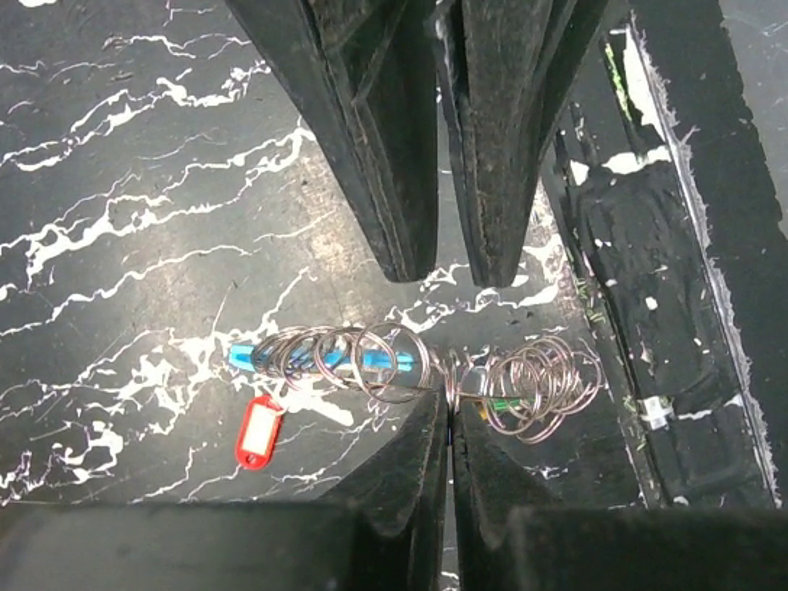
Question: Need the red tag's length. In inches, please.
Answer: 2 inches.

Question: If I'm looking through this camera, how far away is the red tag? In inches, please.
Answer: 14 inches.

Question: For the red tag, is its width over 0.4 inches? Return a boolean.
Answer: True

